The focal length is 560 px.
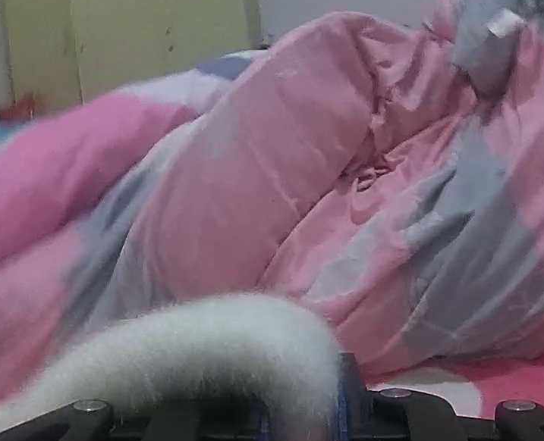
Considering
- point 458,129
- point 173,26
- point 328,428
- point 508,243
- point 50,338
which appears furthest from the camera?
point 173,26

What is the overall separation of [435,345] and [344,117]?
9.95 inches

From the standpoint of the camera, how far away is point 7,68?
7.194 ft

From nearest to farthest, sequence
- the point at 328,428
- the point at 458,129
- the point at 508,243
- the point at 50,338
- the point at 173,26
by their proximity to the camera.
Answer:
the point at 328,428 < the point at 508,243 < the point at 50,338 < the point at 458,129 < the point at 173,26

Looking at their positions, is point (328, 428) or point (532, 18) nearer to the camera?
point (328, 428)

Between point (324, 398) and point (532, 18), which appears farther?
point (532, 18)

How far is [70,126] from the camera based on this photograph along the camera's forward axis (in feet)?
2.135

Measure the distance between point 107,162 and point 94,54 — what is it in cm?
167.5

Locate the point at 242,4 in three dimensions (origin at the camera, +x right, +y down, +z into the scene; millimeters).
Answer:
(-121, -836, 2096)

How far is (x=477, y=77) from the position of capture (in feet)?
1.903

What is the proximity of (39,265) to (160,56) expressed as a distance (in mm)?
1728

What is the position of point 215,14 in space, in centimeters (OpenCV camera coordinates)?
(-22.7, -80.0, 210.5)

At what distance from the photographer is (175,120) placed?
67.8cm

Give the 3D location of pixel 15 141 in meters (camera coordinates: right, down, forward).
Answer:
(-0.318, -0.098, 0.651)

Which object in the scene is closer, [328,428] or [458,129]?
[328,428]

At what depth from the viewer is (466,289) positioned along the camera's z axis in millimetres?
444

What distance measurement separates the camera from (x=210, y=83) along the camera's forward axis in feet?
2.386

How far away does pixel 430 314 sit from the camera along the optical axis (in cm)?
45.2

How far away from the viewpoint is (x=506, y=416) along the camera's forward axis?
0.276ft

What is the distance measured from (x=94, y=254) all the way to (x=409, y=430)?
18.80 inches

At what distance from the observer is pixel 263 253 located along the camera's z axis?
540 millimetres

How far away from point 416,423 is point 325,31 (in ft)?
1.811

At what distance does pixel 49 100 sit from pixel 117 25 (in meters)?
0.412
